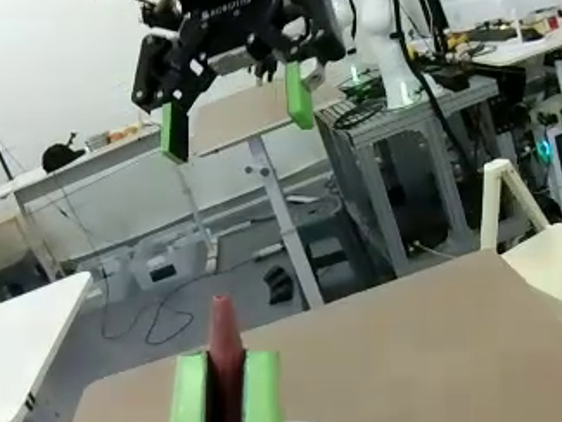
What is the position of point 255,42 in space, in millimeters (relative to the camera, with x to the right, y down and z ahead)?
(-16, -112, 407)

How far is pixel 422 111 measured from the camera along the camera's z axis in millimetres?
2299

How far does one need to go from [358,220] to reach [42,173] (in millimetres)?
1789

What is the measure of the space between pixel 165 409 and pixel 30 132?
12.335ft

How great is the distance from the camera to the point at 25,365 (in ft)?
3.209

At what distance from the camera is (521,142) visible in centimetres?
266.4

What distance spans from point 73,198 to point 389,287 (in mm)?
3758

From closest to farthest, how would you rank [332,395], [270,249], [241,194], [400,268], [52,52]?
[332,395] → [400,268] → [270,249] → [52,52] → [241,194]

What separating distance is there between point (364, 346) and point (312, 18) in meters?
0.440

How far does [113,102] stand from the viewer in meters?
4.086

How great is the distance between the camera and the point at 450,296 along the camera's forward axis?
0.757m

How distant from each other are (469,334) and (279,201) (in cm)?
180.0

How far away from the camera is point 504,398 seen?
1.813ft

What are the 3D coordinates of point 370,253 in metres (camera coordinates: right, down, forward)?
(0.399, 0.185, 2.754)

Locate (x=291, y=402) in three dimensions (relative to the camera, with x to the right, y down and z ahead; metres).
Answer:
(0.013, 0.208, 0.664)

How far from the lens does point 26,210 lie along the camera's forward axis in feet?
12.533

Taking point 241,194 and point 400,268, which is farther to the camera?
point 241,194

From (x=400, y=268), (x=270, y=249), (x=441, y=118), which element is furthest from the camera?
(x=270, y=249)

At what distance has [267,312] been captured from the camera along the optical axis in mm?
2981

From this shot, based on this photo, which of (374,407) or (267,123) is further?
(267,123)

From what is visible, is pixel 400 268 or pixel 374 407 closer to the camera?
pixel 374 407

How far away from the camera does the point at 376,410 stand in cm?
60.5

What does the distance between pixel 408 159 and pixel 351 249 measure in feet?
2.156
